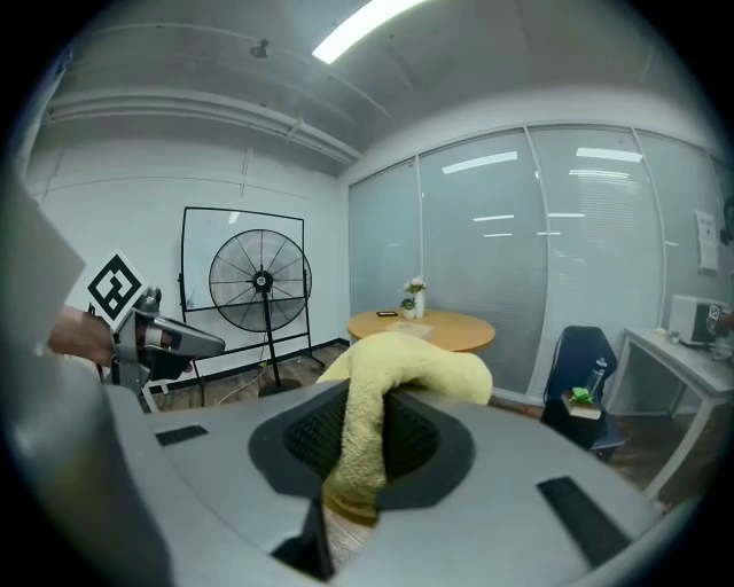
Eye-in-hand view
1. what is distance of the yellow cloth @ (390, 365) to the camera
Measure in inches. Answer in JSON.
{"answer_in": 3.6}
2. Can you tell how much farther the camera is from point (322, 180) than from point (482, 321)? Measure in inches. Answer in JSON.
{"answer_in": 45.4}
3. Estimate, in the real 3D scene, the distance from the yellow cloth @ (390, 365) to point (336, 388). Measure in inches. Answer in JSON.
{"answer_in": 1.3}
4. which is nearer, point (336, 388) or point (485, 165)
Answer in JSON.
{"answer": "point (336, 388)"}
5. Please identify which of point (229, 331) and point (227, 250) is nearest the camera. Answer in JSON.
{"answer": "point (227, 250)"}
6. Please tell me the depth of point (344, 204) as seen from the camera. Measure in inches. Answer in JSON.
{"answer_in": 91.8}
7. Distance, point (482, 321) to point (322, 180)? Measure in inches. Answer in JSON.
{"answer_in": 104.7}
